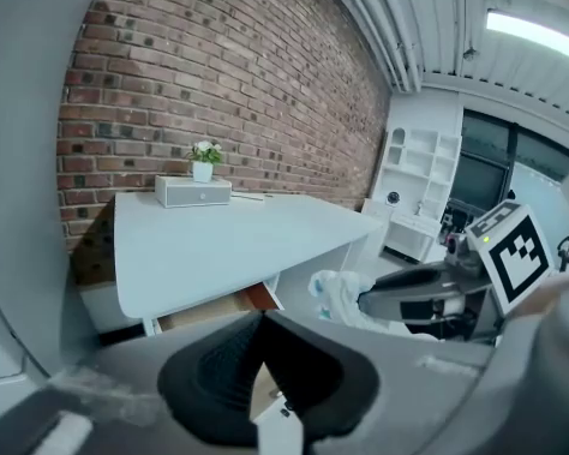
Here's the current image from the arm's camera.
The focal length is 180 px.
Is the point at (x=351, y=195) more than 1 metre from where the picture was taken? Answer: yep
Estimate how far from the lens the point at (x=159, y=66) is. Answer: 0.41 metres
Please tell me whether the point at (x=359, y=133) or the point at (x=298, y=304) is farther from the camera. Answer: the point at (x=359, y=133)
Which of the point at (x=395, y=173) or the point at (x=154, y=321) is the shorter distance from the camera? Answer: the point at (x=154, y=321)
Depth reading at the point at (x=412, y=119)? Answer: 2.22 metres
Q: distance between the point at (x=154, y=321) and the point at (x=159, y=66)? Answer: 0.80 metres
